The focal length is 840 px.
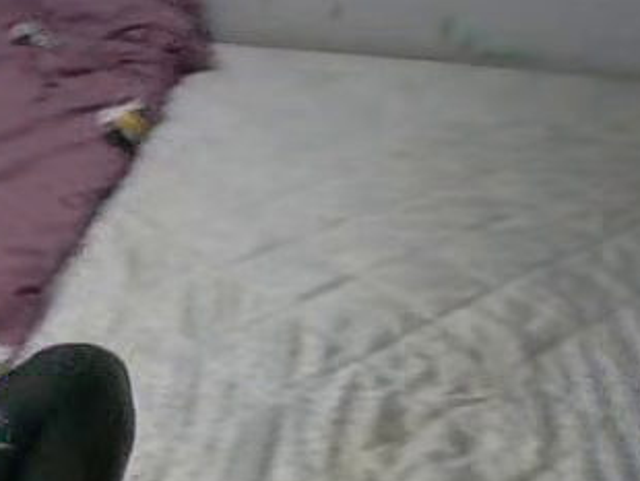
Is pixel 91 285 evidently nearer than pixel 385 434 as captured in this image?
No

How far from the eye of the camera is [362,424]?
2.096ft

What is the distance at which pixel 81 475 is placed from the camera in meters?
0.086

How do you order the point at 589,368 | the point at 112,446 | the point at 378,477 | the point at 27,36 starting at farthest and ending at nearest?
the point at 27,36, the point at 589,368, the point at 378,477, the point at 112,446

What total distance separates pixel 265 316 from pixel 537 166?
48.9cm

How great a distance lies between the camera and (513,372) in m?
0.704

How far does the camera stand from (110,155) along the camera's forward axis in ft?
3.283

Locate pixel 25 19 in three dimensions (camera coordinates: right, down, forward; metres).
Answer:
(-0.419, -0.311, 1.256)

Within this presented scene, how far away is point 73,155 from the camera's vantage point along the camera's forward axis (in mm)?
977

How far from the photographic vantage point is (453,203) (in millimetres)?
980

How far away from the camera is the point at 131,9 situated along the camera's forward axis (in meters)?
1.295

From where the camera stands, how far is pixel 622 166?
110.0 cm

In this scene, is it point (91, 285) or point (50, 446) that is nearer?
point (50, 446)

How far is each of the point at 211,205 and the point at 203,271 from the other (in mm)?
140

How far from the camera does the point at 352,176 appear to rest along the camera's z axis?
40.44 inches

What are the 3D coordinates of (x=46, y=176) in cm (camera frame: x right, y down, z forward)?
(-29.5, -6.7, 93.1)

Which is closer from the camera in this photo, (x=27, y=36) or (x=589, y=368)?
(x=589, y=368)

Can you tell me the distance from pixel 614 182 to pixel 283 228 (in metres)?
0.434

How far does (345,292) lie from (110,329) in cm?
22.0

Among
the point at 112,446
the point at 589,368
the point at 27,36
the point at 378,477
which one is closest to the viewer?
the point at 112,446

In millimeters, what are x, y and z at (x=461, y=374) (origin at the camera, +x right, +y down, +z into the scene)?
(118, 113, 698)

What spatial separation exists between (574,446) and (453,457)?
0.097m

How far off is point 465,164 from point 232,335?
46.8 centimetres
